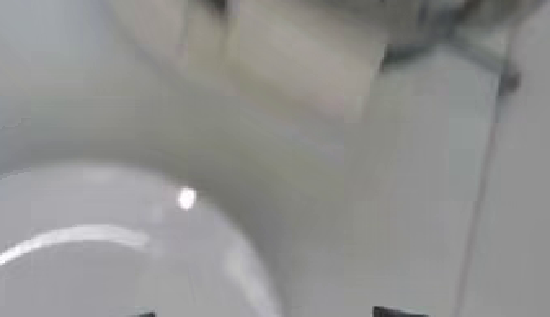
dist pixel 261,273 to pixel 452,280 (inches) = 8.9
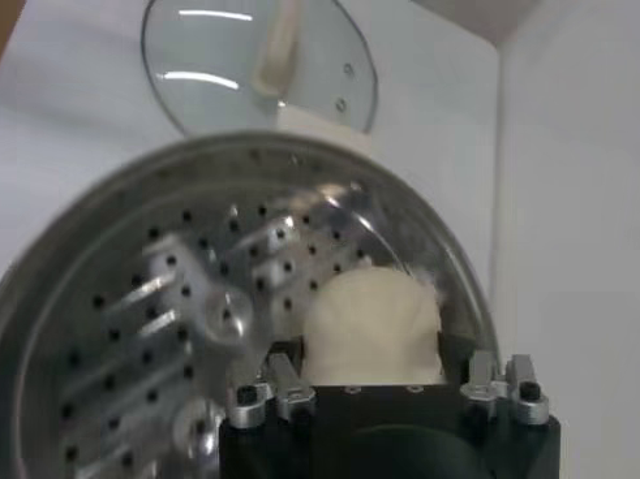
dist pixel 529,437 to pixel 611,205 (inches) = 16.3
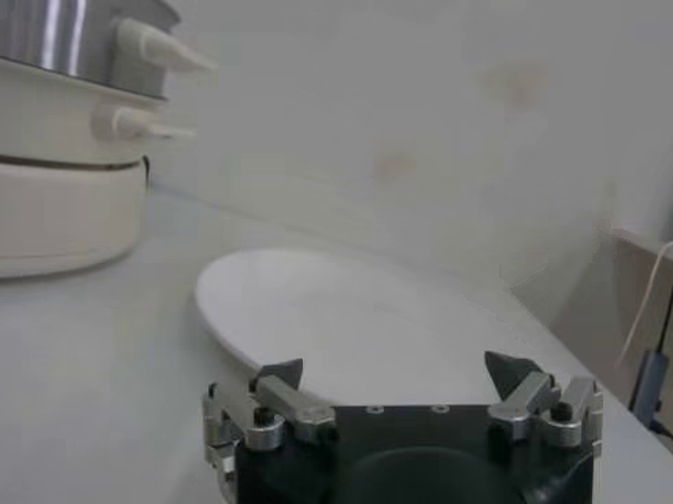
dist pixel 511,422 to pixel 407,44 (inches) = 25.3
